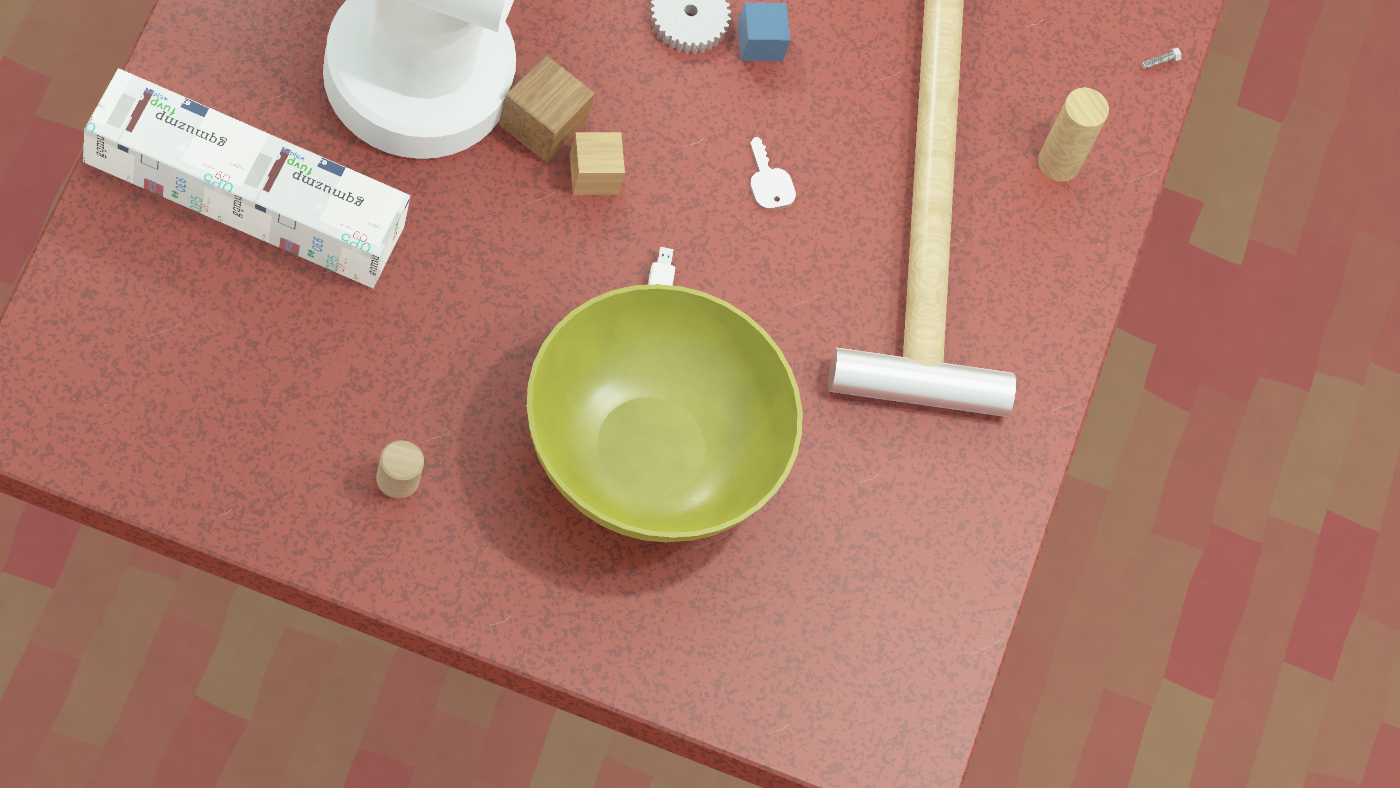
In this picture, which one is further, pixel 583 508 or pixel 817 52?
pixel 817 52

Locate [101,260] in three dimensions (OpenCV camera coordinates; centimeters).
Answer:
(-35.6, -7.9, 234.5)

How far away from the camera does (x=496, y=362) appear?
7.738 ft

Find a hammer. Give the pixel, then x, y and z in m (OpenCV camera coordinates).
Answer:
(929, 254), at (0.140, -0.085, 2.409)

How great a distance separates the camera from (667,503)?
7.649 feet

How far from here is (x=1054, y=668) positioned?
10.545 ft

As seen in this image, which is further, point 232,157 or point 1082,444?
point 1082,444

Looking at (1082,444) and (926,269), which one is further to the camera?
(1082,444)

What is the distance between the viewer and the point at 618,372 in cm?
235.8

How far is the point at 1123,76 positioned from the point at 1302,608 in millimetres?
878

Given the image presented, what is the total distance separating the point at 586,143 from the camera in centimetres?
240.0

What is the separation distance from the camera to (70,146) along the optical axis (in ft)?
10.73

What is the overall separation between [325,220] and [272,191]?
0.118 feet

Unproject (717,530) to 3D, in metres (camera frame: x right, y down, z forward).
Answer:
(0.010, 0.079, 2.271)

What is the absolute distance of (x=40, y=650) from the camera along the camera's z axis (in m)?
3.08

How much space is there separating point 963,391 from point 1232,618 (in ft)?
3.11

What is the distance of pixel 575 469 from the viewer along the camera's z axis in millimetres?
2325

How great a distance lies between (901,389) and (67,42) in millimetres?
1183
